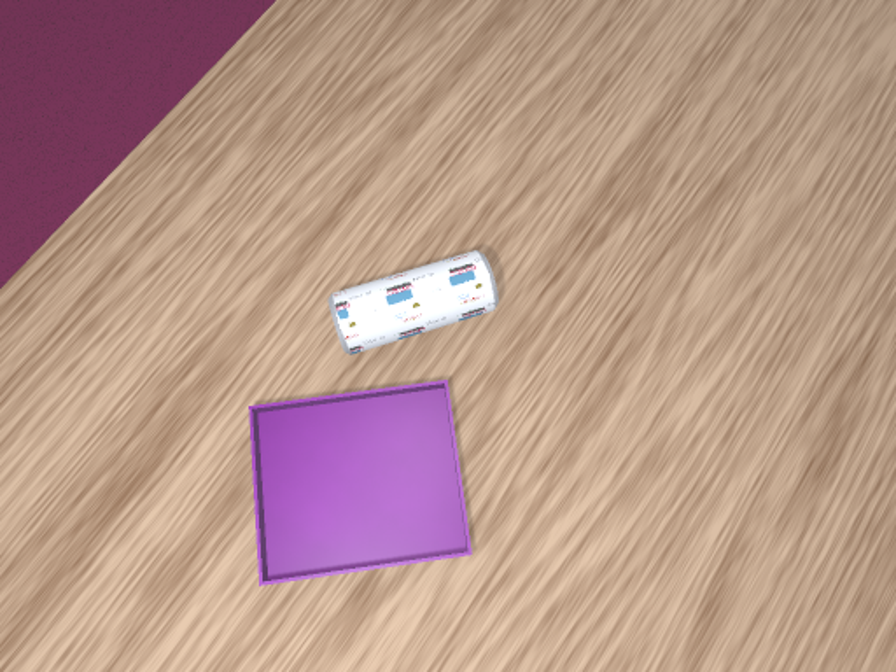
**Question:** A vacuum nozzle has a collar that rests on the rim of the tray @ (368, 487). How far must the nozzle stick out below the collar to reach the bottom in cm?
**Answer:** About 2 centimeters.

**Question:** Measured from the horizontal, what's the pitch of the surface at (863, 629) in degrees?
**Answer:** About 0°.

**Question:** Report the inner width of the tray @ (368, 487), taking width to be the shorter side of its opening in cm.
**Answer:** About 13 centimeters.

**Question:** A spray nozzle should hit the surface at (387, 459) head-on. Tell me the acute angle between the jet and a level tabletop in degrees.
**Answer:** About 90°.

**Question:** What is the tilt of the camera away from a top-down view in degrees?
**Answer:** About 17°.

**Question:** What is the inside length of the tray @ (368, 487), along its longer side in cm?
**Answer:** About 16 centimeters.

